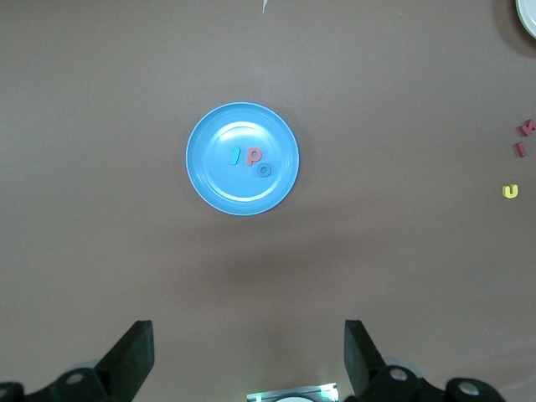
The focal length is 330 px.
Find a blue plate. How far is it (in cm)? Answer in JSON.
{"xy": [243, 155], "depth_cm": 58.3}
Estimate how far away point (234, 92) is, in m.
0.568
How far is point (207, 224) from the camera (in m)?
0.614
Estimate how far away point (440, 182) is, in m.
0.601
